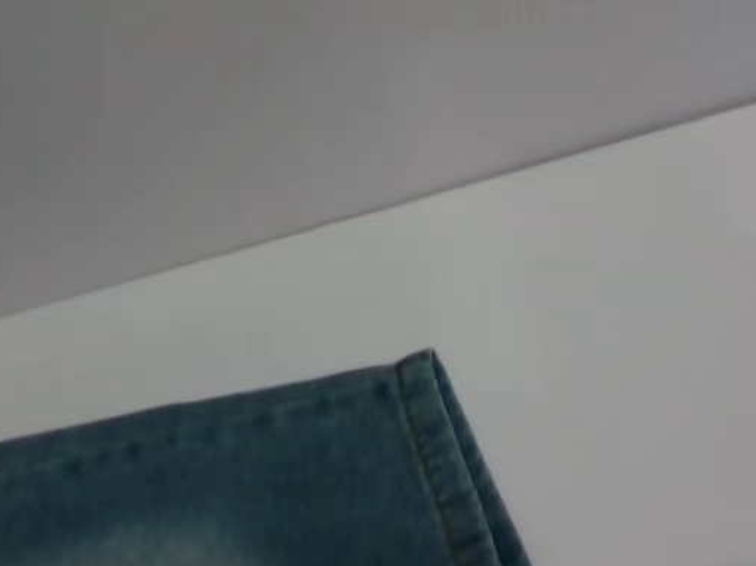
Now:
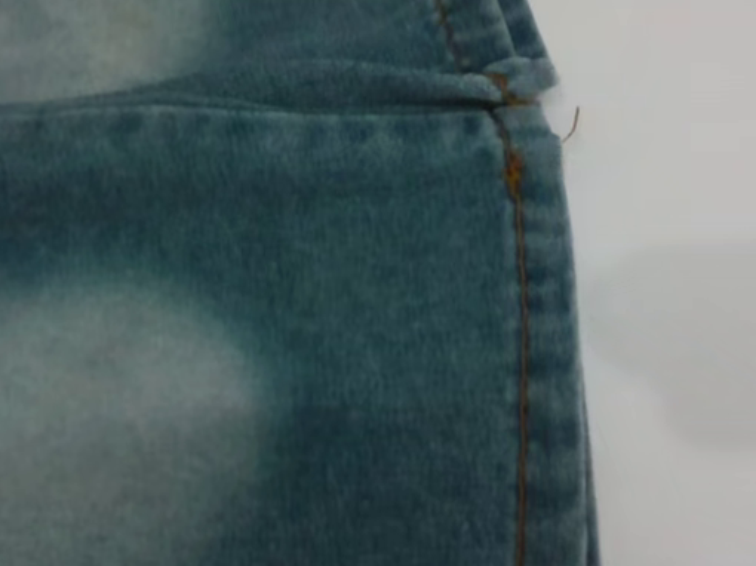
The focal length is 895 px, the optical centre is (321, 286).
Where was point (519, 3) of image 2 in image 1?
out of view
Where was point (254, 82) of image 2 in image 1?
out of view
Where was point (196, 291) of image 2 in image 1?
out of view
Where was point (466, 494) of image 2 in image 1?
out of view
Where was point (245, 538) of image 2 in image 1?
out of view
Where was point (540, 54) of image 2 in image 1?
out of view
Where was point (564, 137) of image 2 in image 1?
out of view
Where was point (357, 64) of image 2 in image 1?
out of view
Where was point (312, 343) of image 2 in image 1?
out of view
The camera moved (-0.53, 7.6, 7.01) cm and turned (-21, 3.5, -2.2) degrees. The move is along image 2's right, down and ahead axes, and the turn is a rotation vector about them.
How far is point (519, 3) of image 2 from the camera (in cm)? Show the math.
Same point in image 1: out of view, so can't triangulate
Depth ≈ 26.7 cm
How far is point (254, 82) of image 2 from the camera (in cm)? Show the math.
Same point in image 1: out of view, so can't triangulate
Depth ≈ 23.9 cm
